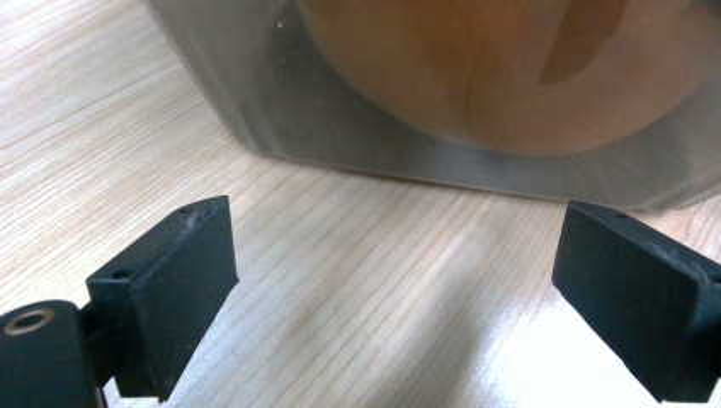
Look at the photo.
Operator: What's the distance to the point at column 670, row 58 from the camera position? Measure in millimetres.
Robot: 78 millimetres.
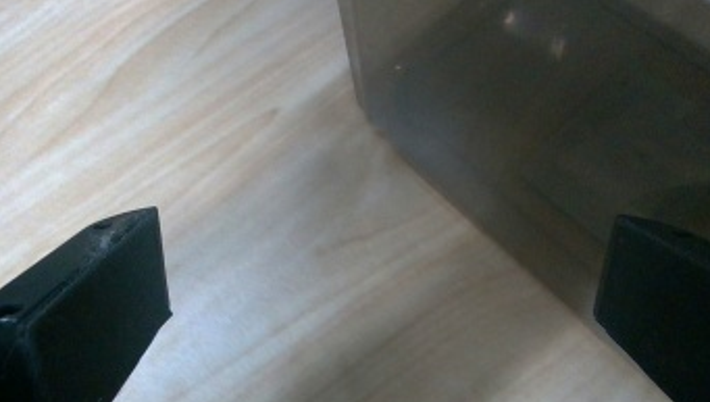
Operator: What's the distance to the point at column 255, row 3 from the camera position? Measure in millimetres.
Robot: 205 millimetres.
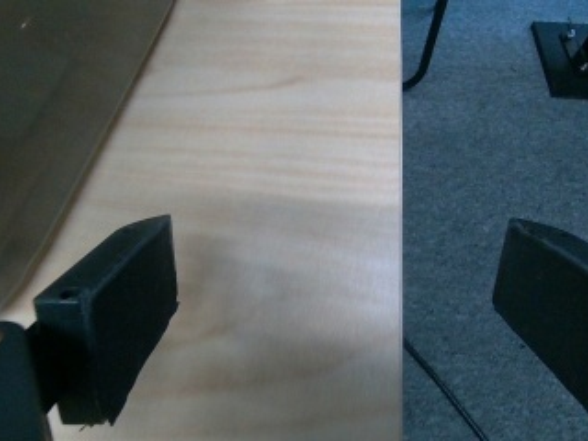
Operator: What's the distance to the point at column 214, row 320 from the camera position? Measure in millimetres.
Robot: 118 millimetres.
